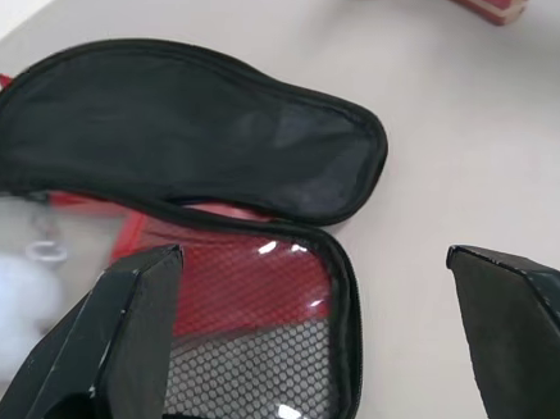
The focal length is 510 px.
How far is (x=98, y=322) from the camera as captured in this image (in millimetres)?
68

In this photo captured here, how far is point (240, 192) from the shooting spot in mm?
275

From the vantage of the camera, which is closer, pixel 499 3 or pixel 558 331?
pixel 558 331

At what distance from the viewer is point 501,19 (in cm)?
37.6

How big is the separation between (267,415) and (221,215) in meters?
0.103

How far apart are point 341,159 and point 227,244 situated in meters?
0.090

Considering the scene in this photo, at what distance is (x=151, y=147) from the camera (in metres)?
0.304

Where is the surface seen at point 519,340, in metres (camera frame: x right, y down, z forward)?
(0.036, 0.020, 0.076)

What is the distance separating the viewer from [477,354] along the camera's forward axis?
92mm

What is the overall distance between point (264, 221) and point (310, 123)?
0.085 metres

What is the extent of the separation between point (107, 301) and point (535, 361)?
6.2 centimetres

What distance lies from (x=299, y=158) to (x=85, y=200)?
121 millimetres

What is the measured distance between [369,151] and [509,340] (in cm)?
22.7

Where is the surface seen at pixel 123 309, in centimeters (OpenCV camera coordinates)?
(-2.2, 1.4, 7.0)

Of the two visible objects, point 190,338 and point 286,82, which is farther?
point 286,82

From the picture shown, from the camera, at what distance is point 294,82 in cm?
34.5

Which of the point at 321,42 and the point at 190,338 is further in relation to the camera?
the point at 321,42

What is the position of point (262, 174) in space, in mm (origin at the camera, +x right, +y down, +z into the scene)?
(-10, -19, 287)

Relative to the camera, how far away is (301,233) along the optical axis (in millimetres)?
256

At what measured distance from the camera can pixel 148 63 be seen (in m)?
0.355

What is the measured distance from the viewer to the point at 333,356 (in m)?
0.217

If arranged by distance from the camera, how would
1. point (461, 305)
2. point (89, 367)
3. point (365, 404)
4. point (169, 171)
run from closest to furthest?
1. point (89, 367)
2. point (461, 305)
3. point (365, 404)
4. point (169, 171)

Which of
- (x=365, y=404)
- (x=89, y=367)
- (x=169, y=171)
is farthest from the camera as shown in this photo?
(x=169, y=171)
